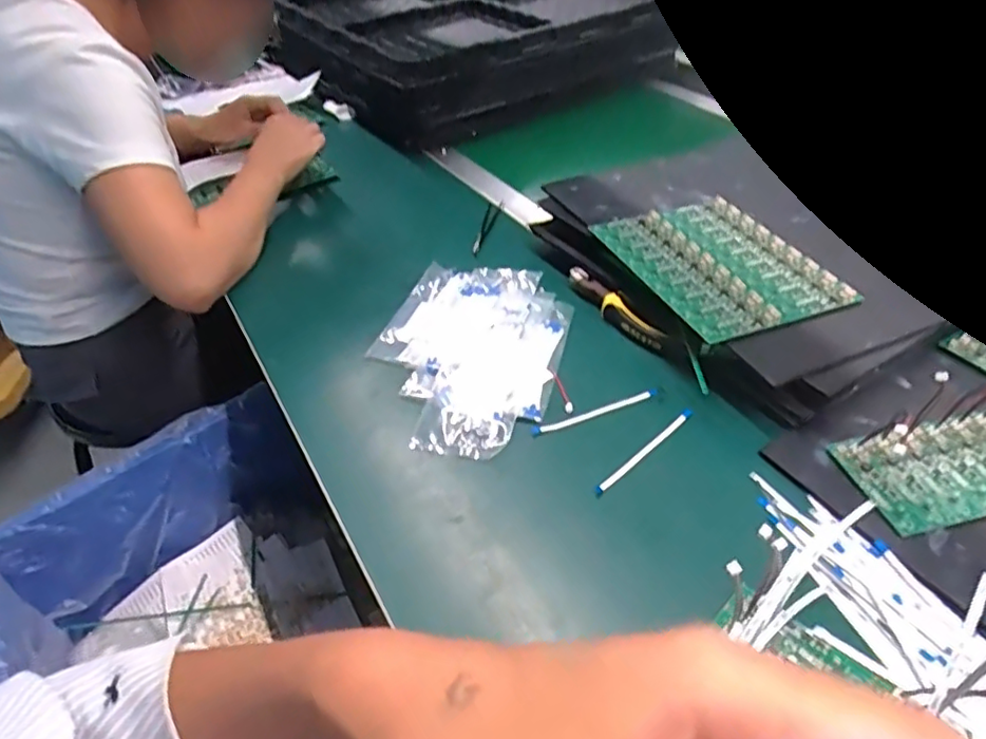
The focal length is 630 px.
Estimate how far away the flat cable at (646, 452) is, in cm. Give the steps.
Endpoints: (595, 494), (691, 411)
Actual span ≈ 10.1 cm
Span in pixels = √((691 - 595)² + (494 - 411)²) = 127 px
Depth = focal length × actual span / span in pixels = 630 × 10.1 / 127 = 50.1 cm
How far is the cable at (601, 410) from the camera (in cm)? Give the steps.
Endpoints: (531, 433), (657, 393)
Actual span ≈ 11.3 cm
Span in pixels = √((657 - 531)² + (433 - 393)²) = 132 px
Depth = focal length × actual span / span in pixels = 630 × 11.3 / 132 = 53.9 cm
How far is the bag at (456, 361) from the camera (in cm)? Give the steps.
Endpoints: (365, 356), (561, 356)
Actual span ≈ 18.5 cm
Span in pixels = 561 - 365 = 196 px
Depth = focal length × actual span / span in pixels = 630 × 18.5 / 196 = 59.5 cm
